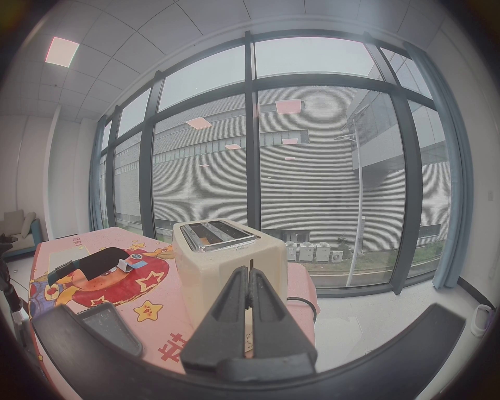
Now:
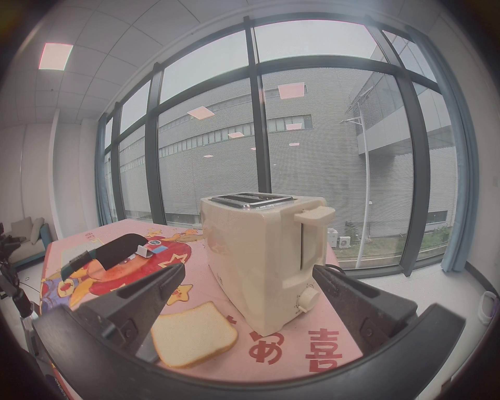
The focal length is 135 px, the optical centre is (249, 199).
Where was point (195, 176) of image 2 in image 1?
[189, 185]
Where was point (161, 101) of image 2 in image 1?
[159, 110]
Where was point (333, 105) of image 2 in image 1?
[329, 120]
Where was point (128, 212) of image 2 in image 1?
[119, 215]
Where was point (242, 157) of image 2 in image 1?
[238, 168]
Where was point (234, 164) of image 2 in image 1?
[227, 176]
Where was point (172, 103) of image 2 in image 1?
[170, 112]
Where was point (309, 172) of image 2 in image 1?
[301, 187]
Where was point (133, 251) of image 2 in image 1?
[115, 264]
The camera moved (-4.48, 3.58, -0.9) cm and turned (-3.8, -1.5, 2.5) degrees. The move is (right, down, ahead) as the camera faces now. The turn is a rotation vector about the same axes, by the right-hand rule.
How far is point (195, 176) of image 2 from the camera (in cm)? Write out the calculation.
Match in image 1: (189, 185)
Lens distortion: small
With the camera's turn undone = (189, 185) rotated by (3.8, 1.5, -2.5) degrees = (192, 179)
Shift in x = 192 - 195 = -3 px, too small to triangulate
Estimated depth ~ 141.1 cm
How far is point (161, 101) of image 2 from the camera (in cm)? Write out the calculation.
Match in image 1: (159, 110)
Lens distortion: too large to triangulate
Estimated depth ~ 143.2 cm
